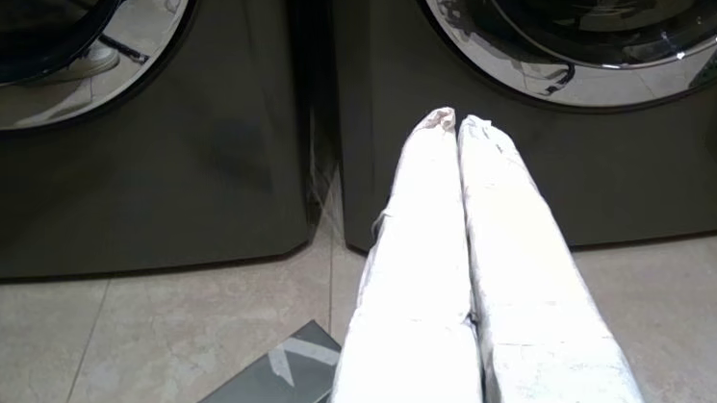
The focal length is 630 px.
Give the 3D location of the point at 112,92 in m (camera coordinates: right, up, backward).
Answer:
(-0.279, 0.125, -0.735)

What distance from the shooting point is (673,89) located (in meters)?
0.758

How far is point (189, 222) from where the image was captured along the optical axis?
0.904 metres

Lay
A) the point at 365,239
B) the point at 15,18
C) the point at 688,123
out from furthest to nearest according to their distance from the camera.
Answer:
the point at 365,239 → the point at 688,123 → the point at 15,18

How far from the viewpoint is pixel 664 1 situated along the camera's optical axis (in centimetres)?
69.3

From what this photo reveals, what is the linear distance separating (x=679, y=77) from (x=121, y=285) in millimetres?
824

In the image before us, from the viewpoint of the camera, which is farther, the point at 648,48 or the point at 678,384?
the point at 678,384

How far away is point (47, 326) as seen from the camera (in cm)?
92.3

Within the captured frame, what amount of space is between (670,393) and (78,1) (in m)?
0.849

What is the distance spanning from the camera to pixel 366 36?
0.712 metres

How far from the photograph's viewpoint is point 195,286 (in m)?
0.961

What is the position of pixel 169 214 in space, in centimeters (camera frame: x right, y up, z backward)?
(-25.7, -1.6, -88.7)

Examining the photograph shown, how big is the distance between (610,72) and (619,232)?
0.315m

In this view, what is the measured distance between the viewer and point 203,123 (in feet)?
2.579

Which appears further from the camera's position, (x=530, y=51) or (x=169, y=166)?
(x=169, y=166)

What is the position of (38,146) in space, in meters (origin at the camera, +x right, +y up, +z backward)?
(-0.386, 0.068, -0.789)

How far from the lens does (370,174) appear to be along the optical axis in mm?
857

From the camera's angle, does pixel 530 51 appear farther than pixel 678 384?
No

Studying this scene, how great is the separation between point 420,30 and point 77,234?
0.552 meters

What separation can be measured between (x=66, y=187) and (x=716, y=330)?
0.909 meters

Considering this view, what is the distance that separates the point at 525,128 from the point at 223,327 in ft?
1.631

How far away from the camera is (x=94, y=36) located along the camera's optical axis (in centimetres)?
68.5

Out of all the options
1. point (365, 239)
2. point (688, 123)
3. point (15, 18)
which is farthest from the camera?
point (365, 239)
